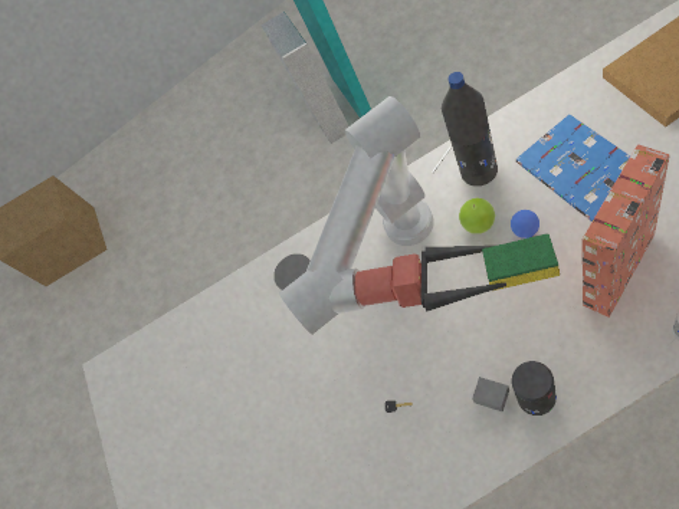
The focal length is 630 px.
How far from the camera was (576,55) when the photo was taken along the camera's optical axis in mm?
2638

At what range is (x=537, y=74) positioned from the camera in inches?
104.77

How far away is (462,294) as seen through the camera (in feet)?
3.004

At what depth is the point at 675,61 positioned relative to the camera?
4.504 feet

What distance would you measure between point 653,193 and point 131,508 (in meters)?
1.200

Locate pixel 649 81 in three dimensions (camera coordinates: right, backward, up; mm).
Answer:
(704, -1372, 393)

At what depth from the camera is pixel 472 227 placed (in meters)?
1.334

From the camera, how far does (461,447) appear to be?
1.179 metres

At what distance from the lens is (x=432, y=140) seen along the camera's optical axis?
8.808 feet

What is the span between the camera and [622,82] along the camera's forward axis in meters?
1.394

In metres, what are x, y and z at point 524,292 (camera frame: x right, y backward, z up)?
(0.387, -1.278, -0.079)

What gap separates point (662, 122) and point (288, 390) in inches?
39.70

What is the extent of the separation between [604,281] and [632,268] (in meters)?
0.147

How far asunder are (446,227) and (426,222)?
5.2 cm

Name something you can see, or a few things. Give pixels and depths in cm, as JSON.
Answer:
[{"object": "ball", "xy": [524, 223], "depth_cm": 128.7}, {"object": "box", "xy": [678, 68], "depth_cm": 136.2}, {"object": "bottle", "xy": [469, 131], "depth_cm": 126.9}]
